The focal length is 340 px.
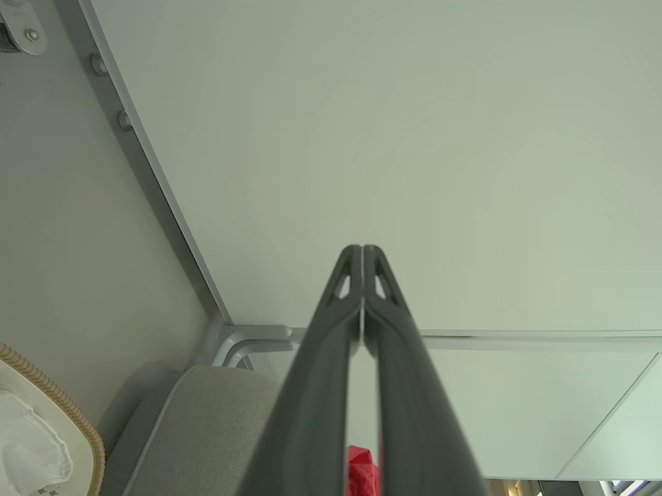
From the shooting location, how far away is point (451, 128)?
512 mm

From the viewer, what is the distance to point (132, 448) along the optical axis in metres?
0.604

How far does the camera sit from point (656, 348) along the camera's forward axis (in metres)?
0.701

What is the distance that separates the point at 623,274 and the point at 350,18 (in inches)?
27.32

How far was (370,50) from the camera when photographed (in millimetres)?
465

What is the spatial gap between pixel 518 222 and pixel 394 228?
0.752ft

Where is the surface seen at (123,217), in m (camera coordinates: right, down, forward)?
(-0.392, -0.059, 0.647)

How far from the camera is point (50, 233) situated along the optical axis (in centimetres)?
51.0

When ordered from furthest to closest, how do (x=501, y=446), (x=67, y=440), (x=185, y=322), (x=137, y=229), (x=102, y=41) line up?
(x=501, y=446)
(x=185, y=322)
(x=137, y=229)
(x=102, y=41)
(x=67, y=440)

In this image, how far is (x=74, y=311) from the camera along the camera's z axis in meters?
0.548

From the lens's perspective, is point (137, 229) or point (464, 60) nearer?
point (464, 60)

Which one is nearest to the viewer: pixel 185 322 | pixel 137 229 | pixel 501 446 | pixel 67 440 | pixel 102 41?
pixel 67 440

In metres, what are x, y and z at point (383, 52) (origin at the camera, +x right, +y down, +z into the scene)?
(0.076, -0.283, 0.463)

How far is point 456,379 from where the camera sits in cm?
90.0

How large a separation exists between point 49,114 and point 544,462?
1.626 metres

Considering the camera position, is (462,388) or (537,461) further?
(537,461)

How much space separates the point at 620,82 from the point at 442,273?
43.5 cm

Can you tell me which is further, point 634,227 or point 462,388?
point 462,388

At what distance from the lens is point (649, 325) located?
70.1cm

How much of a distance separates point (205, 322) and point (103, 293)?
346mm

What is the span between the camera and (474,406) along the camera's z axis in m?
0.966

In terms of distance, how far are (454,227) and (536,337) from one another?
0.388m

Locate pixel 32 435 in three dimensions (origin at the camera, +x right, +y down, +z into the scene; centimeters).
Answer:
(-33.8, 21.4, 38.5)
